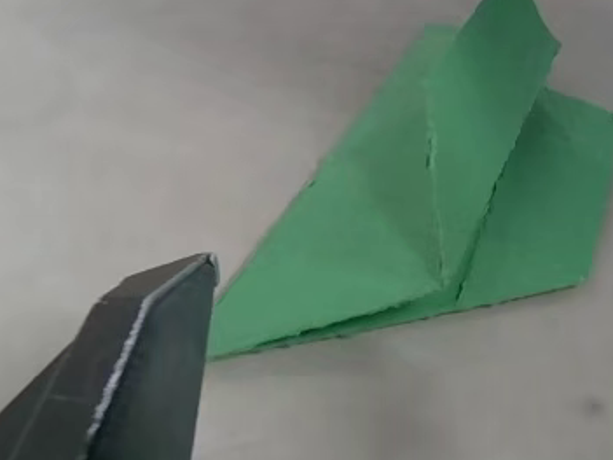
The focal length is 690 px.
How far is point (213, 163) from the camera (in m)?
0.17
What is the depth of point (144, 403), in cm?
7.0
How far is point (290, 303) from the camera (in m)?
0.15
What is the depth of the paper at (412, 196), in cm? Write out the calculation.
True size ≈ 6.3 cm
Endpoints: (340, 141), (537, 292)
Size in pixels = √((537 - 340)² + (292 - 141)²) = 248 px
Distance = focal length · true size / size in pixels = 690 · 6.3 / 248 = 17.5 cm
